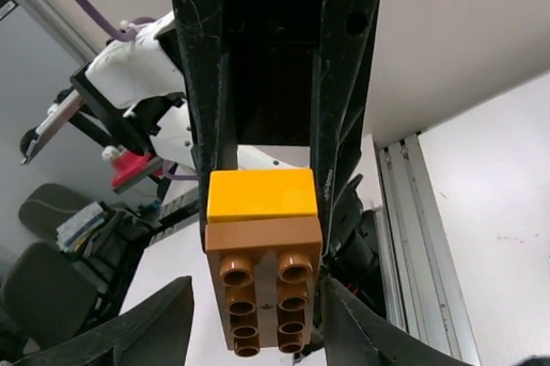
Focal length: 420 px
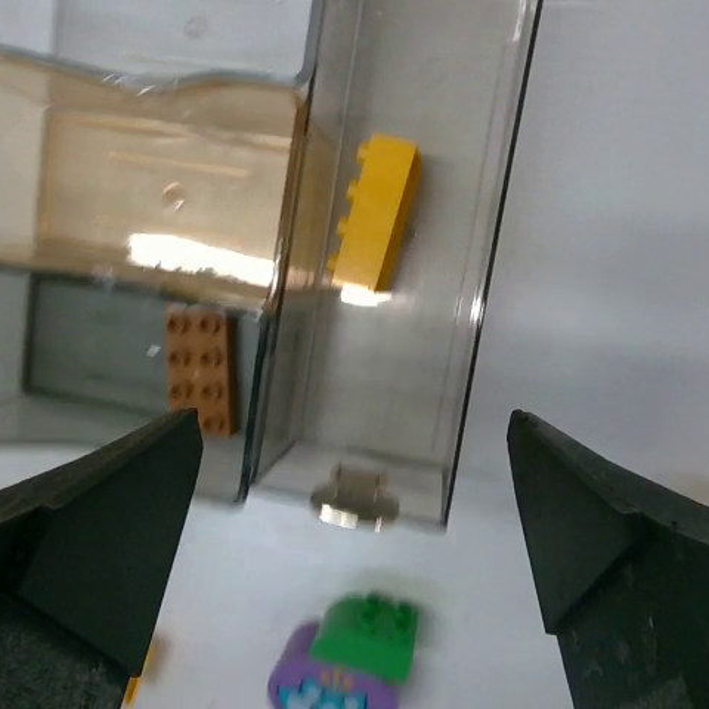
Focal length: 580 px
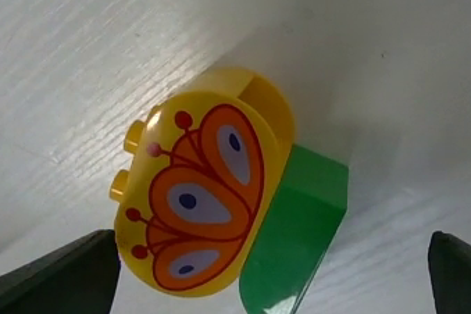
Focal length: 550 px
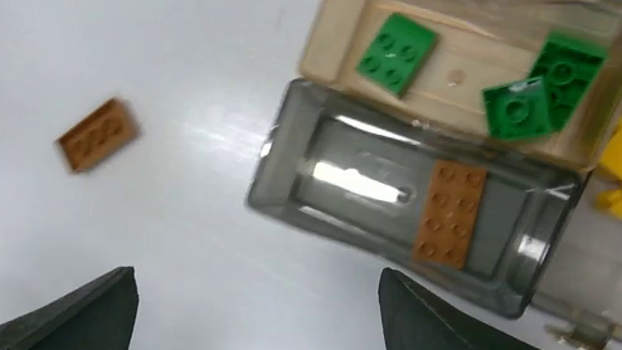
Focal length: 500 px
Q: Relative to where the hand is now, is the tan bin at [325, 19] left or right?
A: Right.
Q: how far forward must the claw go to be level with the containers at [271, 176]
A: 5.1 inches.
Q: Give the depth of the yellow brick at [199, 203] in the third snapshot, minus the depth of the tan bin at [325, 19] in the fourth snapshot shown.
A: -5.2 inches.
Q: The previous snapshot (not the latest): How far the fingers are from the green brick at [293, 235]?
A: 0.3 inches.
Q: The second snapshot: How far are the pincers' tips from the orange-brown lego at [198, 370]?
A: 6.1 inches.
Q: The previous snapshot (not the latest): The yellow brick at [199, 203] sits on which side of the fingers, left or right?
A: Left.
